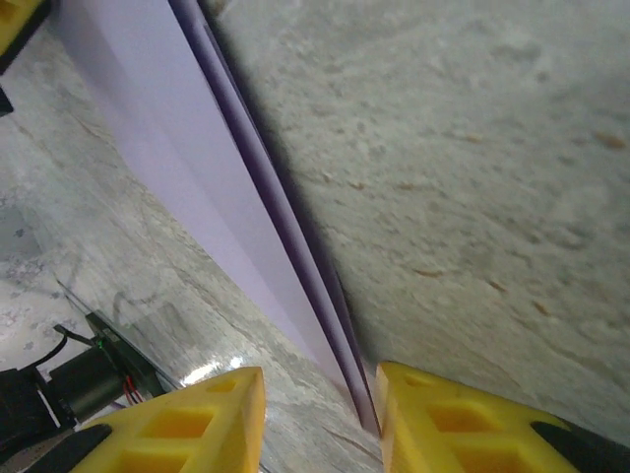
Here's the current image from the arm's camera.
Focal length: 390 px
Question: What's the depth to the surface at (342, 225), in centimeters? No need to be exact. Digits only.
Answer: 8

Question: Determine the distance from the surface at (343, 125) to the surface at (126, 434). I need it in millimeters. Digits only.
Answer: 64

